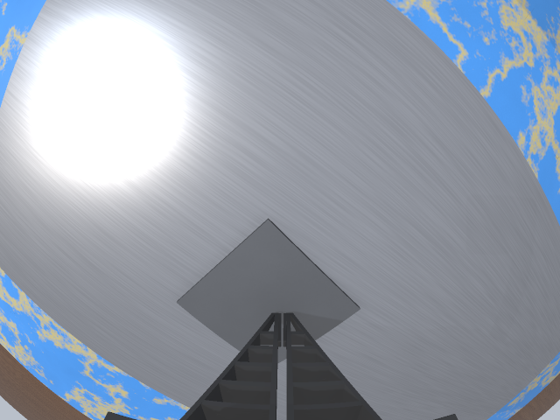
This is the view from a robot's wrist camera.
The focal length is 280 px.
[request] I want the one farther from the camera, the spot at [52, 35] or the spot at [547, 177].
[reply] the spot at [547, 177]
[request] How far into the scene is the tile at [266, 290], counting from the camera?
[reply] 14.0 cm
[request] What distance is there between the tile at [266, 290] and the spot at [68, 405]?
[reply] 271.6 cm
[request] Measure the straight-line distance from the spot at [521, 338] to the spot at [516, 25].
[reply] 24.2 cm
[request] What's the range from the camera to the spot at [377, 412]?
[reply] 18.2 cm
[request] Is it the spot at [68, 405] or the spot at [516, 25] that's farther from the camera?
[reply] the spot at [68, 405]
[request] Can you tell me whether the spot at [521, 338] or the spot at [419, 233] is closer to the camera?
[reply] the spot at [419, 233]
